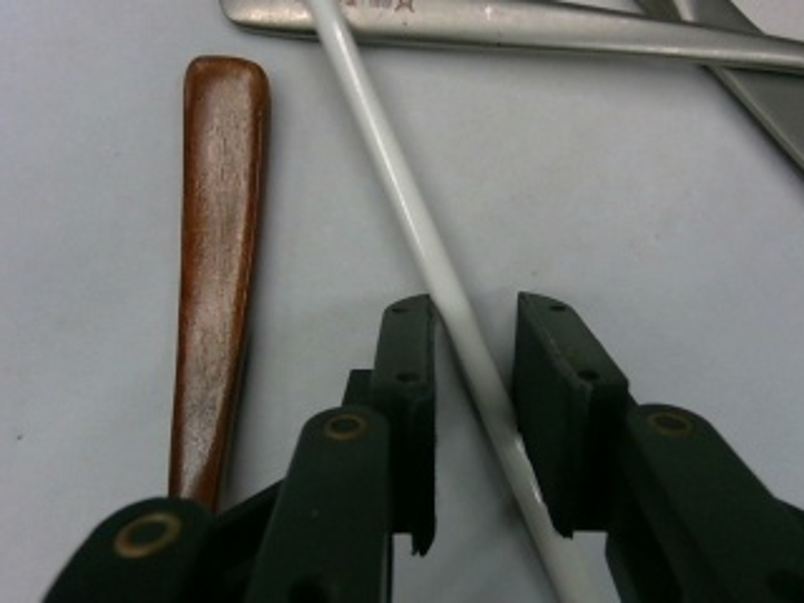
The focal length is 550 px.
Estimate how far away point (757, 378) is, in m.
0.11
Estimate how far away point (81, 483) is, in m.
0.11
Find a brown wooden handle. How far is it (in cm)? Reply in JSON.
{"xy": [227, 94], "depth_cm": 10.4}
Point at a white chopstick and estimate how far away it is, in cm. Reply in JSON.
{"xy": [561, 556], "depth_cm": 10.7}
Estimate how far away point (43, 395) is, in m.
0.11
